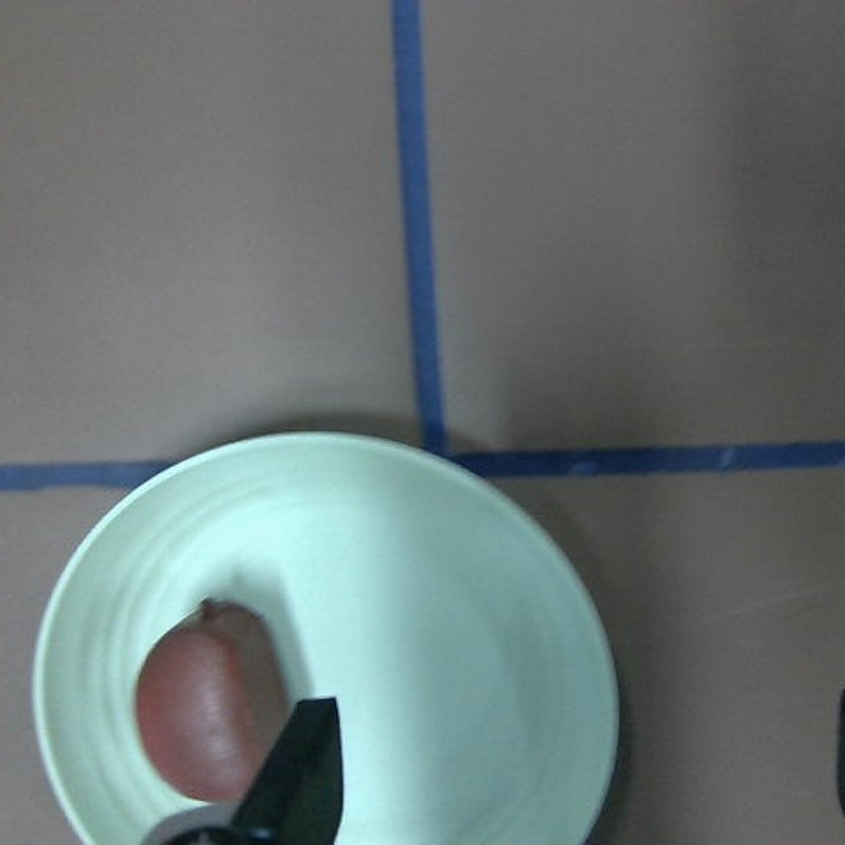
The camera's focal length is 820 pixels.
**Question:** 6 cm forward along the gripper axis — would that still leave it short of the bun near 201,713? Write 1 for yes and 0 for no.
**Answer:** 1

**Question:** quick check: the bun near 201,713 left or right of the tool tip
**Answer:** left

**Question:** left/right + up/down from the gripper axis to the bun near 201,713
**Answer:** 11.6 cm to the left / 4.7 cm down

